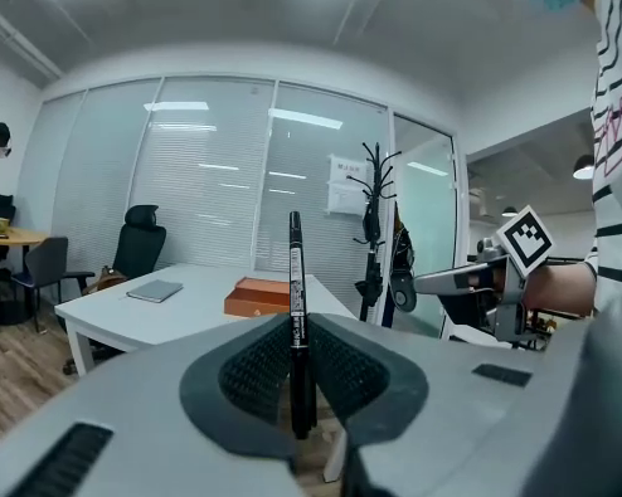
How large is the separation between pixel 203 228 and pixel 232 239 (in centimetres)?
23.6

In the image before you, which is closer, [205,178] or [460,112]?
[205,178]

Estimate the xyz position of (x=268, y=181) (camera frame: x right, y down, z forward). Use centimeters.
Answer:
(-31.9, -50.4, 135.8)

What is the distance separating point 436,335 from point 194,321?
2.504 meters

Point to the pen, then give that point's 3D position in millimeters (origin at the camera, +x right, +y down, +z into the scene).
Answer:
(296,316), at (-9, 42, 115)

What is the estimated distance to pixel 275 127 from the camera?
4.338ft

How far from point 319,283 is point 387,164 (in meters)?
1.193

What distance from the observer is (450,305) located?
236mm

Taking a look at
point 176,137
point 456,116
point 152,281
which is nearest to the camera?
point 152,281

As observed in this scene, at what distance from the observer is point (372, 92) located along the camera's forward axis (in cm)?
148.8

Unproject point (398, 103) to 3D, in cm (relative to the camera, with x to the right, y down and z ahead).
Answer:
(94.9, -147.7, 156.0)

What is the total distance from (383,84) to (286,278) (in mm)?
2134

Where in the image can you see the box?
[256, 298]

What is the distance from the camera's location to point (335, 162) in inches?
56.82

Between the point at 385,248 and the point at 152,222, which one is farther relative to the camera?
the point at 385,248

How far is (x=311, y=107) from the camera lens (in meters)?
1.369

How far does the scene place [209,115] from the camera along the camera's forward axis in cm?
118.9

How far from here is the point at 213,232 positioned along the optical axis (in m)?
1.296

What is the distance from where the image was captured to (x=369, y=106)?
1.481m
